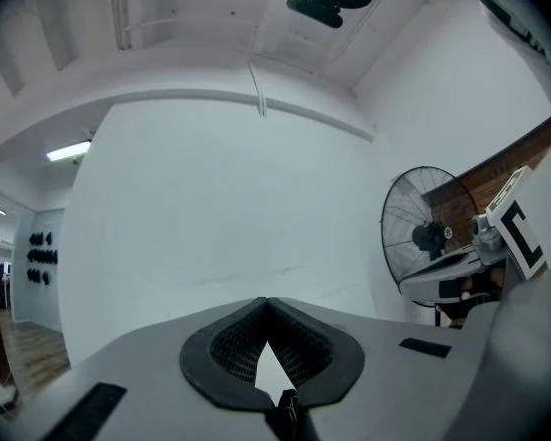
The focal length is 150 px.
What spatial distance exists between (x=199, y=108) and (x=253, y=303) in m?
1.164

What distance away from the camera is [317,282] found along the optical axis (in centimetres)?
64.4

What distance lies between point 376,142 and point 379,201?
90.1 centimetres

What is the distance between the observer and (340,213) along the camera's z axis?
853mm

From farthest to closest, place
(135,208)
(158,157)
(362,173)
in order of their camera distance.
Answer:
1. (362,173)
2. (158,157)
3. (135,208)

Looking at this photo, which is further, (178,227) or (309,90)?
(309,90)

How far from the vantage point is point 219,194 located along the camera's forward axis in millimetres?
633

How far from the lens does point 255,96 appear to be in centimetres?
91.1

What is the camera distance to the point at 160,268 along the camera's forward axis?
17.53 inches

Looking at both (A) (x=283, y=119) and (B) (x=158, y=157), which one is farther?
(A) (x=283, y=119)

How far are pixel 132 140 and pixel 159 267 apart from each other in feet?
2.343

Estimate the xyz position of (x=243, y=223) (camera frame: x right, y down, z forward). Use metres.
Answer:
(-0.134, 0.012, 0.624)

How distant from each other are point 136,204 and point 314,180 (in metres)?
0.913

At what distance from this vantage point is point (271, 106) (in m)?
1.002

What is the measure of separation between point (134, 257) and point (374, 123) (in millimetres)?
2402

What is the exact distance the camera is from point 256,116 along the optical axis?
0.927m

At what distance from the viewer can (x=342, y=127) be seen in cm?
126.3

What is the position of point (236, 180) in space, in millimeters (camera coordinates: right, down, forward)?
(-183, -192, 688)

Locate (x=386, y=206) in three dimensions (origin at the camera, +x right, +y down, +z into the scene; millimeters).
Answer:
(577, -74, 698)

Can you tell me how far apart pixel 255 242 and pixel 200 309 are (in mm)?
333

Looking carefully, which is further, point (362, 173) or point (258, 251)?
point (362, 173)

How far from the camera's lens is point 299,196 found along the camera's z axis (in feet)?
2.581

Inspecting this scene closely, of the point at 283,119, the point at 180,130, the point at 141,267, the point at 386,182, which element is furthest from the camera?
the point at 386,182
